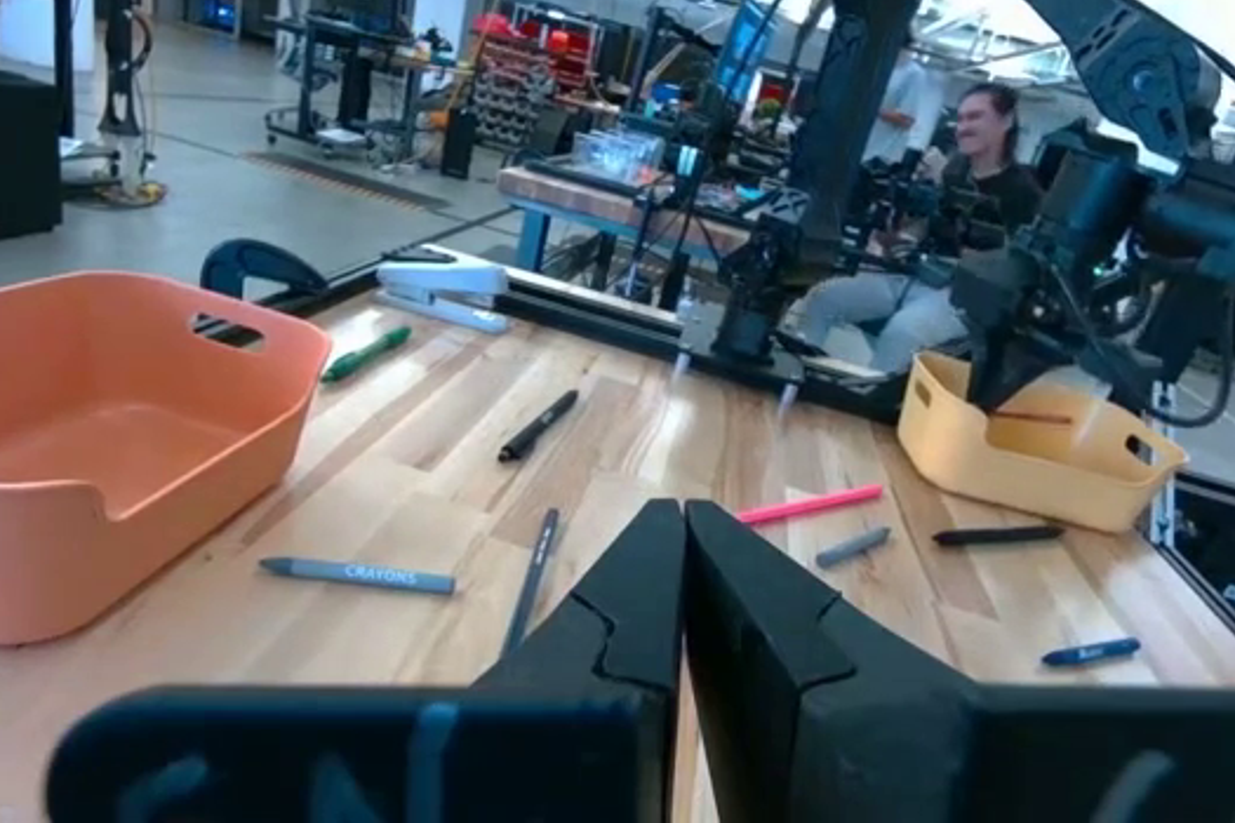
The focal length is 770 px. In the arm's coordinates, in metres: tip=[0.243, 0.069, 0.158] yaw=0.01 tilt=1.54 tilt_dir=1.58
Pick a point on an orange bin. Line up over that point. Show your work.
Orange bin: pixel (78, 457)
Spot straight below the gripper: below the image
Error right in the image ~ -0.255 m
Error up in the image ~ 0.249 m
Image right, in the arm's axes = (cos(yaw), sin(yaw)) = (cos(0.01), sin(0.01)) = (1.000, 0.010)
Image up, in the arm's axes = (-sin(yaw), cos(yaw)) = (-0.010, 1.000)
Move = error right * image right + error up * image up = -0.255 * (1.000, 0.010) + 0.249 * (-0.010, 1.000) = (-0.257, 0.246) m
Target = tip + move = (0.243, 0.069) + (-0.257, 0.246) = (-0.014, 0.315) m
Length of the move = sqrt((-0.257)**2 + 0.246**2) = 0.356 m
Lined up before the move (within 0.02 m)? 0.356 >= 0.02, so no
